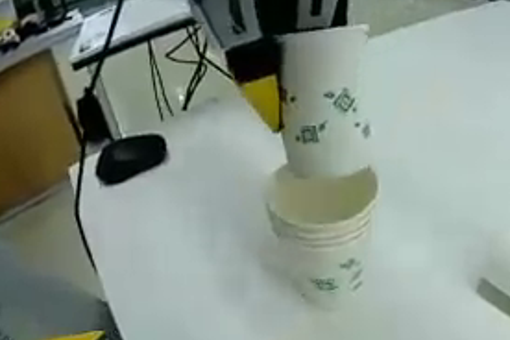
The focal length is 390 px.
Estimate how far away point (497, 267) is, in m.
0.25
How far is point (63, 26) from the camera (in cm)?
143.4
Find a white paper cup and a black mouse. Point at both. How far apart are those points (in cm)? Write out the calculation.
White paper cup: pixel (327, 124), depth ~ 21.6 cm
Black mouse: pixel (130, 156), depth ~ 44.6 cm
Gap across the image ~ 23.3 cm
Depth gap = 44.6 - 21.6 = 23.0 cm
Distance = sqrt(gap across the image**2 + depth gap**2) = sqrt(23.3**2 + 23.0**2) = 32.7 cm
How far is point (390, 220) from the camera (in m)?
0.35
